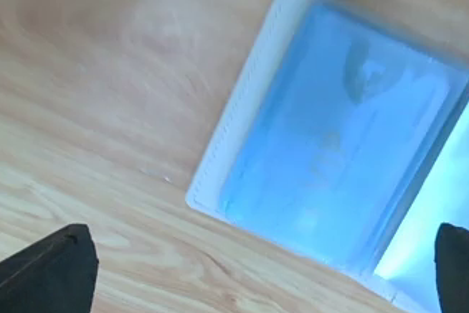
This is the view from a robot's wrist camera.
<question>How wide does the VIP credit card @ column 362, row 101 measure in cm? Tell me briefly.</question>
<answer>That'd be about 7.0cm.</answer>
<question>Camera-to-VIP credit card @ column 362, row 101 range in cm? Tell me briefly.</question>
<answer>Roughly 24.1cm.</answer>
